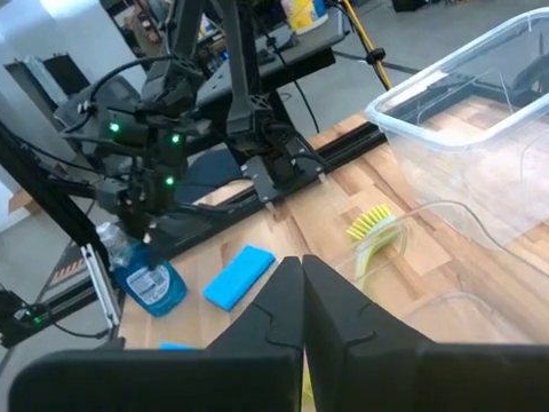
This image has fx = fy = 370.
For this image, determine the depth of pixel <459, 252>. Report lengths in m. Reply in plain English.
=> It's about 0.412 m away.
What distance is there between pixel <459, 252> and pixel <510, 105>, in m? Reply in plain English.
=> My estimate is 0.270 m.
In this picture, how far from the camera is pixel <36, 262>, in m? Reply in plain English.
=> Its depth is about 3.570 m.
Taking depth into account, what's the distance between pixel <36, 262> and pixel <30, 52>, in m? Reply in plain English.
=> About 2.854 m apart.
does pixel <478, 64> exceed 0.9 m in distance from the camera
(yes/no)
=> No
